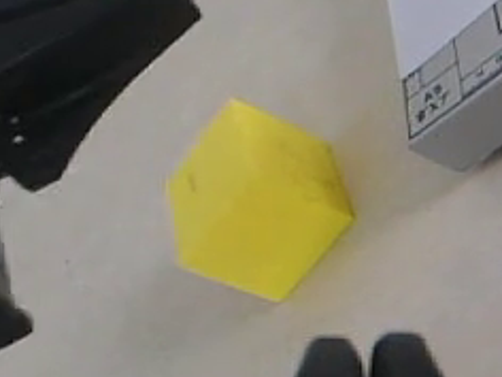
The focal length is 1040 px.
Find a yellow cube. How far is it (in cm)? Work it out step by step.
Location: (258, 197)
Edge pixels: (208, 276), (308, 133)
Size in the image = √((308 − 208)² + (276 − 133)²) = 174 px
Physical size ≈ 8.5 cm
Depth = focal length × physical size ÷ size in the image = 1040 × 8.5 ÷ 174 = 50.8 cm
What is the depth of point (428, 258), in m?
0.44
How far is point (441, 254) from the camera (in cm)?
43.7
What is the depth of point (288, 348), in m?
0.50
